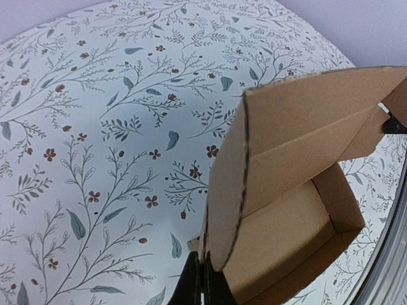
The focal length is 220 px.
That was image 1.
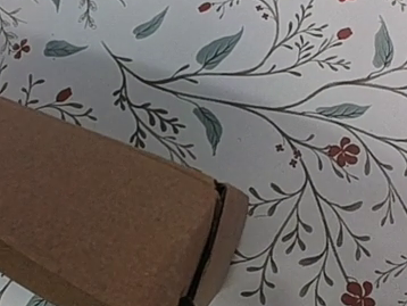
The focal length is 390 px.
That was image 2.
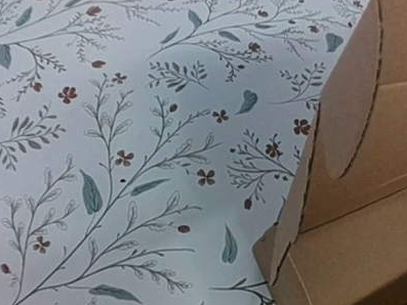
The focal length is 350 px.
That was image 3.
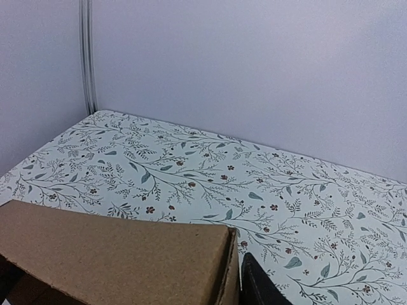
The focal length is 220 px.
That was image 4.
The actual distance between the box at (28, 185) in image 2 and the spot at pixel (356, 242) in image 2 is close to 15.2 cm.
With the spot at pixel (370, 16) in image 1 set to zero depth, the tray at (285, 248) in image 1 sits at -19.4 cm.
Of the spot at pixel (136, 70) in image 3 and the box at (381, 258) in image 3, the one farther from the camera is the spot at pixel (136, 70) in image 3.
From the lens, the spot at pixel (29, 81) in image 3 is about 28.1 cm away.
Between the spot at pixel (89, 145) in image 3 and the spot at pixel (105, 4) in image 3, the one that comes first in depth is the spot at pixel (89, 145) in image 3.
